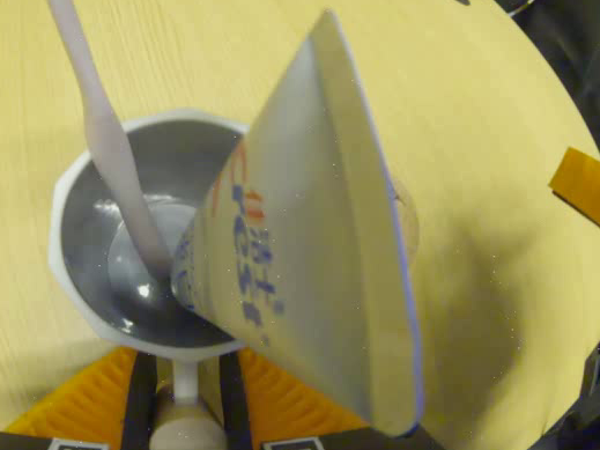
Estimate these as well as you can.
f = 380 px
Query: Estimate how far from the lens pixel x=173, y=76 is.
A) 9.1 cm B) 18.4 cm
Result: B)
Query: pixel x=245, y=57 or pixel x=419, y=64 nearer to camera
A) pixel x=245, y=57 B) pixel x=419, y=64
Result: A)
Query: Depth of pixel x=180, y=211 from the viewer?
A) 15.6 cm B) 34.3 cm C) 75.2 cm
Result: A)
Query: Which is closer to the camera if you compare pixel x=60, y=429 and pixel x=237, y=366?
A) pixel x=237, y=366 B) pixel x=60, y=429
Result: B)
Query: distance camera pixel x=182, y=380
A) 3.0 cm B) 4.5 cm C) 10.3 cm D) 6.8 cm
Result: C)
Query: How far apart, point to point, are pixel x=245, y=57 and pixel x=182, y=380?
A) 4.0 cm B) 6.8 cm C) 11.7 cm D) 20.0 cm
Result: D)
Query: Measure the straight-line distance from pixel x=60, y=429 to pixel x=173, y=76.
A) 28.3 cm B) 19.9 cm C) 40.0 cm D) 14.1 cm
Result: B)
